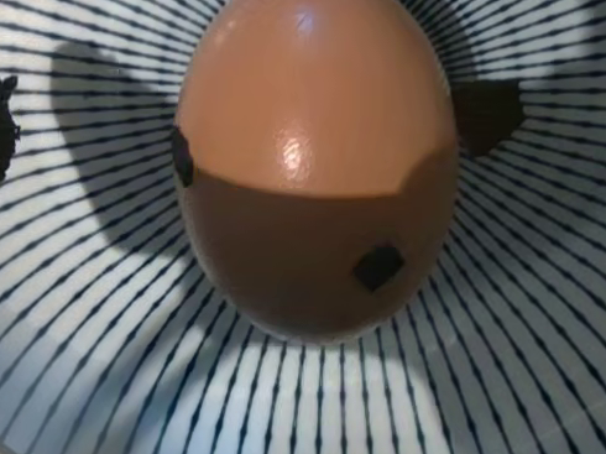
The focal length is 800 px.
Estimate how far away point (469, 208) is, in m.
0.15
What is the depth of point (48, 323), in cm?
16.3
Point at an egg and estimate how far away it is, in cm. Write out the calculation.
Pixel: (313, 147)
Endpoints: (229, 302), (403, 5)
Span in the image = √((403 - 229)² + (302 - 5)²) = 344 px
Physical span ≈ 5.1 cm
Depth = focal length · physical span / span in the image = 800 · 5.1 / 344 = 11.9 cm
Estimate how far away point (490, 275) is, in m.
0.16
